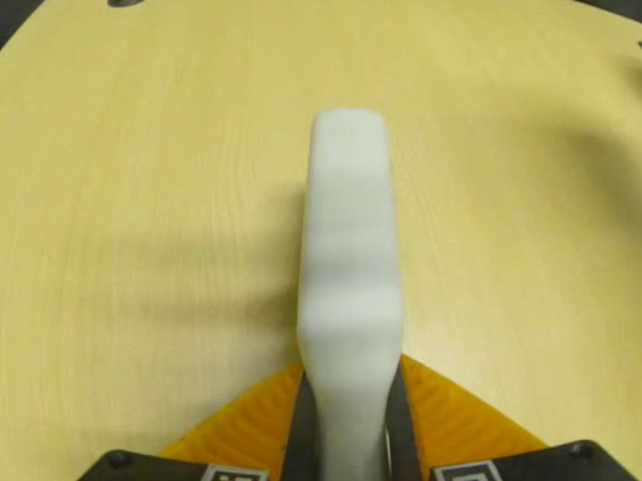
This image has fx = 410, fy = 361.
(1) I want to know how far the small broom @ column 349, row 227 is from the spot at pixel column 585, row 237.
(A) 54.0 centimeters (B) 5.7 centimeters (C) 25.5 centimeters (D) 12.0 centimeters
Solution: C
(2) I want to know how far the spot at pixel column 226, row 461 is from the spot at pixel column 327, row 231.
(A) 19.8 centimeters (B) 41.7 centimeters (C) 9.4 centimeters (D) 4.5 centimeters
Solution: C
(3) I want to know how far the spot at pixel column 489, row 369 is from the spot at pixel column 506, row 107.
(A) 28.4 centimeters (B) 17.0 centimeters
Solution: A
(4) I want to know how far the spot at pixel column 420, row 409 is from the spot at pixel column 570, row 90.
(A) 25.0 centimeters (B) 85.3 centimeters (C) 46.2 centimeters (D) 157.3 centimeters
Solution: C
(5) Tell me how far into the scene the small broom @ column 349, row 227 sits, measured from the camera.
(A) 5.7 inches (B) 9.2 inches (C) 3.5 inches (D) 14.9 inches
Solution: A
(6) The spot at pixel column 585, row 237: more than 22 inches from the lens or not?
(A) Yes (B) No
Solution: B
